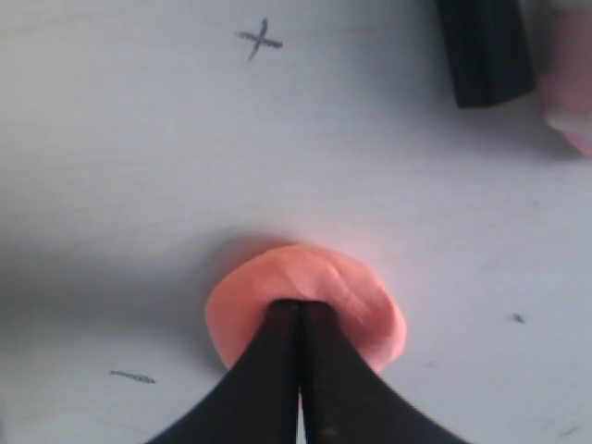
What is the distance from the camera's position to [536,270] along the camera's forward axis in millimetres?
128

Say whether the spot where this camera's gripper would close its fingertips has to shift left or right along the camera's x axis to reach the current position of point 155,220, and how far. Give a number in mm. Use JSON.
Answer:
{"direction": "left", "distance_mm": 38}

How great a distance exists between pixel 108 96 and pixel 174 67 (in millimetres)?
17

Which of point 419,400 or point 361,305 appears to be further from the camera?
point 419,400

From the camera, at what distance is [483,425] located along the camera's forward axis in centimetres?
15.1

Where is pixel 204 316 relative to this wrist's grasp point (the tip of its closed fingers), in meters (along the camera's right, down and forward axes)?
(-0.028, -0.001, 0.013)

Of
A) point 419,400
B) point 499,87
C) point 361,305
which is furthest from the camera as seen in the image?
point 419,400

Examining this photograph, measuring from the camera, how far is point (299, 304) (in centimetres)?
11.0

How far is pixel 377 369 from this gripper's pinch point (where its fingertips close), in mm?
25

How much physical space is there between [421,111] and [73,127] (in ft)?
0.28

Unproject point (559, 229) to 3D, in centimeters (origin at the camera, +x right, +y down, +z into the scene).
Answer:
(7.1, 0.7, 12.3)

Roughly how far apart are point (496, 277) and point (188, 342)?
91 millimetres

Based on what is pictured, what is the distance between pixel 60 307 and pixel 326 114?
93 mm

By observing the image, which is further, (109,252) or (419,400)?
(419,400)

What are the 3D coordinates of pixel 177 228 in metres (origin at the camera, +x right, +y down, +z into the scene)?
(-0.031, 0.007, 0.122)

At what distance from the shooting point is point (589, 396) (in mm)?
146

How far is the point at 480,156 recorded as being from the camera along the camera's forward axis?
4.52 inches

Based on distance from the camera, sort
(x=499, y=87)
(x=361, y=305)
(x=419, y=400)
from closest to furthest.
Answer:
1. (x=499, y=87)
2. (x=361, y=305)
3. (x=419, y=400)

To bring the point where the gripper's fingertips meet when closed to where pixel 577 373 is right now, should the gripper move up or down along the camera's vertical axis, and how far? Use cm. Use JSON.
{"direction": "down", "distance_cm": 1.9}

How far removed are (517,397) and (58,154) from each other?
0.15m

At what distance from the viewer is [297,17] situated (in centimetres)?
10.2

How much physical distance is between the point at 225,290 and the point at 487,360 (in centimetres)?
8.3

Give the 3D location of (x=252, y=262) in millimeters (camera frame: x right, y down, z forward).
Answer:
(-11, 15, 121)

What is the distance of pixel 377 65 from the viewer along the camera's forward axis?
10.6cm

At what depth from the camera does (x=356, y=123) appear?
0.11 meters

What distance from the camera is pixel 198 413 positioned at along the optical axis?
0.07 m
